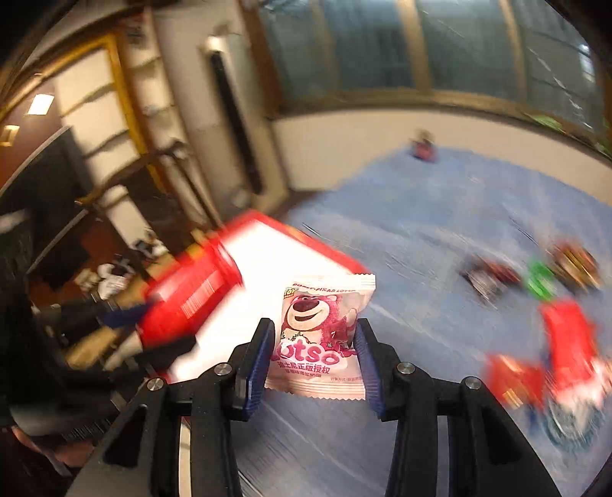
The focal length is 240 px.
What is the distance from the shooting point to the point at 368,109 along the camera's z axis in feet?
4.222

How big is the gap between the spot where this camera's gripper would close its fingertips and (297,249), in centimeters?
23.2

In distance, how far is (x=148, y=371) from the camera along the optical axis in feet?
0.326

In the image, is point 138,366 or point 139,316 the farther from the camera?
point 139,316

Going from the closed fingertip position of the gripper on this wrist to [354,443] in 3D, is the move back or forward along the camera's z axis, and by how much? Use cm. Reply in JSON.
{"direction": "forward", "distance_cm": 2.7}

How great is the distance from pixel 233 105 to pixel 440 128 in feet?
4.811

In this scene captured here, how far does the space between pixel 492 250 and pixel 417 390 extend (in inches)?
11.81

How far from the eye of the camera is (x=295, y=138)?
1.831 m

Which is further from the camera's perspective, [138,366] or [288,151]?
[288,151]

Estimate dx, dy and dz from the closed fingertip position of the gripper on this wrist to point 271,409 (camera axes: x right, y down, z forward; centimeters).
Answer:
(-4.1, 10.5, 6.3)

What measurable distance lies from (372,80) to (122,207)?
214.0 cm

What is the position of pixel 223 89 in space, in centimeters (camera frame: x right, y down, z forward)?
(-67.8, -133.2, 135.2)

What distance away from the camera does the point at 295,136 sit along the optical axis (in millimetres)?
1815

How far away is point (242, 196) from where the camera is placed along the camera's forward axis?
88.11 inches

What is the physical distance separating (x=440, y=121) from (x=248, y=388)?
1506 mm

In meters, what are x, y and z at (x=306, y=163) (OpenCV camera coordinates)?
(-0.051, -0.877, 1.946)

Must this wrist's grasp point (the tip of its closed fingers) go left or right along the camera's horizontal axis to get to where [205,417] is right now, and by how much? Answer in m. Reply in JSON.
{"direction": "left", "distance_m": 0.032}

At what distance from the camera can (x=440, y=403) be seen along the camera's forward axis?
0.199ft

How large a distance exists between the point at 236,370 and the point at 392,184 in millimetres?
483

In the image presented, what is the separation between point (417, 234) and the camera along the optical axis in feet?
1.084

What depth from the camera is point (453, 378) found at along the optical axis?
0.176m

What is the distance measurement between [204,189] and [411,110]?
1.716m

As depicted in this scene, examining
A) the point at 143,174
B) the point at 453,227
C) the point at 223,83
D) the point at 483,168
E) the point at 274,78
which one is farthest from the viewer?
the point at 274,78

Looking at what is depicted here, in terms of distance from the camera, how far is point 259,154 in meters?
1.777

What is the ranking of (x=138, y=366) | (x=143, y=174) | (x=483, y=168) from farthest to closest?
(x=143, y=174) → (x=483, y=168) → (x=138, y=366)

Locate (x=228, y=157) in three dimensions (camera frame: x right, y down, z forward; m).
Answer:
(-0.790, -0.991, 1.960)

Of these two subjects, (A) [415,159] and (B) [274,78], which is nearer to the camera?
(A) [415,159]
